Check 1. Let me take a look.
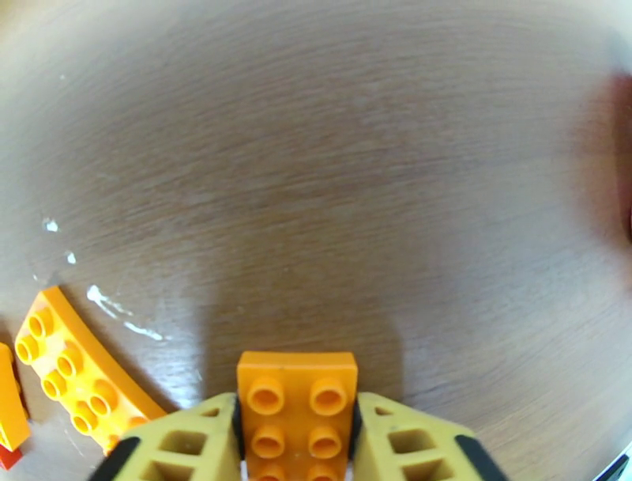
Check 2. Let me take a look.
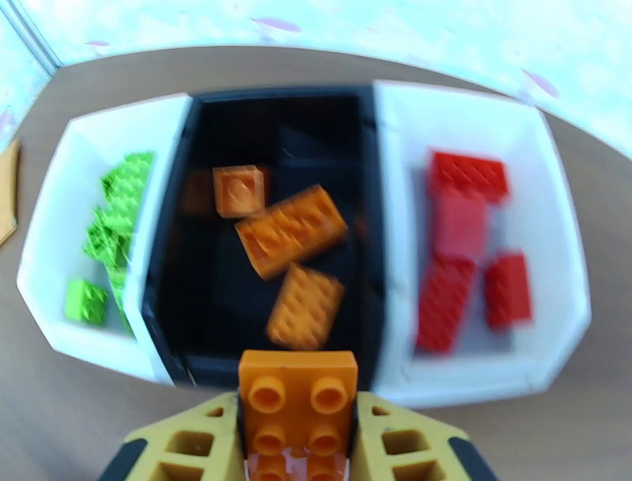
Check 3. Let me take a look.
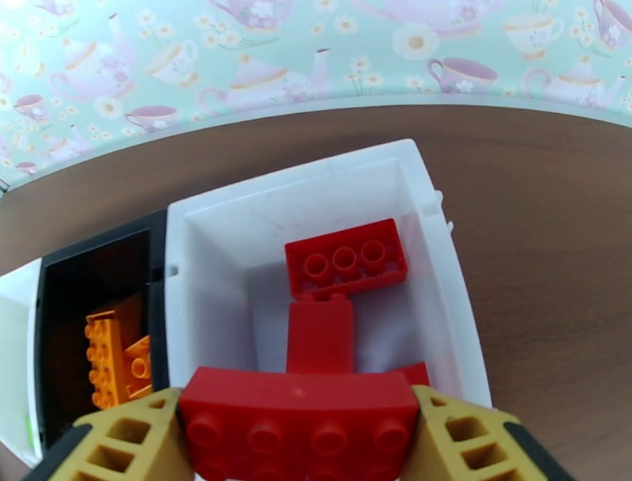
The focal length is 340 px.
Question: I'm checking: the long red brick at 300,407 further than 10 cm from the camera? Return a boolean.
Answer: false

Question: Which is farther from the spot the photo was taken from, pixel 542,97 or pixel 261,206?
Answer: pixel 542,97

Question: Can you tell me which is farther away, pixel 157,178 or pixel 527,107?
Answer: pixel 157,178

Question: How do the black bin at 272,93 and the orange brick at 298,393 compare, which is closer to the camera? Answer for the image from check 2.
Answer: the orange brick

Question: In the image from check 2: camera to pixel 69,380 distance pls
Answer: 21.2 cm

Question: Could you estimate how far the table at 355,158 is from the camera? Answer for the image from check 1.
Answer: 8.3 cm

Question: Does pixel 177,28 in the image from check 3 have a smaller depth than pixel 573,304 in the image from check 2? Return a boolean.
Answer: false

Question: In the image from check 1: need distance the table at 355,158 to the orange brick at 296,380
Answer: 5.8 cm

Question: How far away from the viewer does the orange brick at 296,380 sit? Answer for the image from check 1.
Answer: 7.8 cm

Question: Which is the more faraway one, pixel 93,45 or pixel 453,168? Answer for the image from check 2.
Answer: pixel 93,45

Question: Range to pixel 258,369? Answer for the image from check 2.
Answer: 7.5 cm

